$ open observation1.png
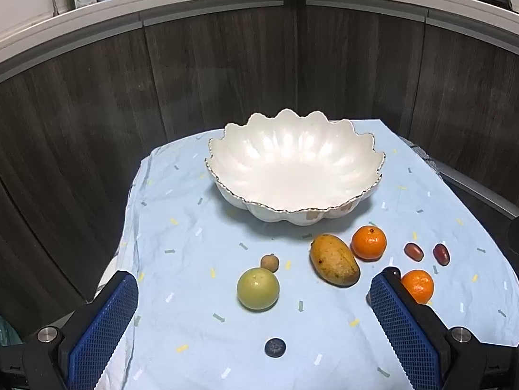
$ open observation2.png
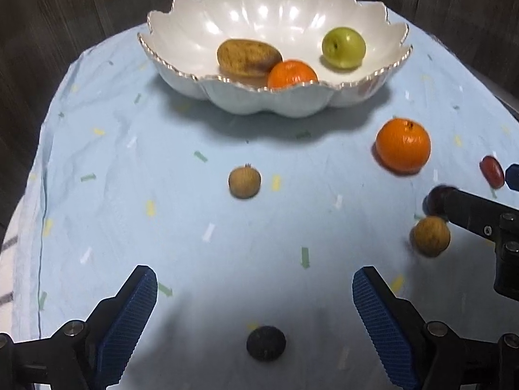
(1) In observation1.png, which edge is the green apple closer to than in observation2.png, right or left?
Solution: left
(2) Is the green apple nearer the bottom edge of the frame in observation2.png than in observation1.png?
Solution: no
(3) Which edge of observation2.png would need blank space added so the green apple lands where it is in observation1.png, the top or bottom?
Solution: top
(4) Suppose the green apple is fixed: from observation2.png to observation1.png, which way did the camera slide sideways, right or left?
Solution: right
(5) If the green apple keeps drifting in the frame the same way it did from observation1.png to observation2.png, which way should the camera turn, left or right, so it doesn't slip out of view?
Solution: right
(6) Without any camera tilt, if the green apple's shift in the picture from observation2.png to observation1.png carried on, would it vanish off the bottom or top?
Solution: bottom
